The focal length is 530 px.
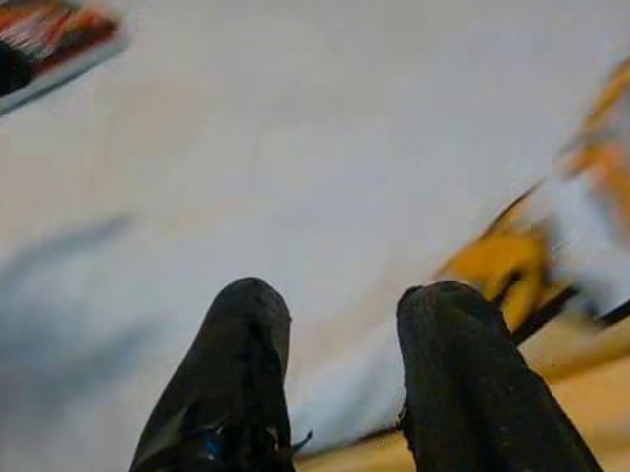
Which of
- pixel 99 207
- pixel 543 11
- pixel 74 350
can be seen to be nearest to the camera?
pixel 74 350

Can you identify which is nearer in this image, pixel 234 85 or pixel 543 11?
pixel 234 85

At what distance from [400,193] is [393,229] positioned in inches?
1.34

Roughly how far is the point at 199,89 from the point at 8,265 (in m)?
0.207

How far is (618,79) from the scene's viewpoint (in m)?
0.430

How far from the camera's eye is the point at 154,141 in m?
0.382

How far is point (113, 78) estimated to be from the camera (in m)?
0.440

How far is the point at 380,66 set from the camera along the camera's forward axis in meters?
0.464

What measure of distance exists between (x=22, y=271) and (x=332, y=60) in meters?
0.305

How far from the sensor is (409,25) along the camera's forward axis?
0.524 metres

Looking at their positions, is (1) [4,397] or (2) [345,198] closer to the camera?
(1) [4,397]

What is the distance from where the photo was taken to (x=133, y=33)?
1.630ft

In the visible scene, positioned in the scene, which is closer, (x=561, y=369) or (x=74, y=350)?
(x=561, y=369)

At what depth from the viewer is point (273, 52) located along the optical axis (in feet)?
1.575

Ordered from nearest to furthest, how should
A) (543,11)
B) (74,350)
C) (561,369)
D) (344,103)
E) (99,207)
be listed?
1. (561,369)
2. (74,350)
3. (99,207)
4. (344,103)
5. (543,11)

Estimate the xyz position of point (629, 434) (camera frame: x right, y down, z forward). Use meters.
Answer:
(0.126, 0.080, 0.212)

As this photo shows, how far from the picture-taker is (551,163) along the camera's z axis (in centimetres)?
36.6

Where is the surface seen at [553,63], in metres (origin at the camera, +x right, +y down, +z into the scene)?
(0.206, -0.149, 0.468)

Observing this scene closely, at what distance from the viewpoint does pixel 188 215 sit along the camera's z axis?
330 mm

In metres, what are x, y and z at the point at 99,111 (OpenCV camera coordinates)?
(-0.166, -0.096, 0.406)

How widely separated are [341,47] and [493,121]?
0.535 feet

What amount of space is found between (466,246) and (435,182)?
60mm

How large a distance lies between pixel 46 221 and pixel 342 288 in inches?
7.43
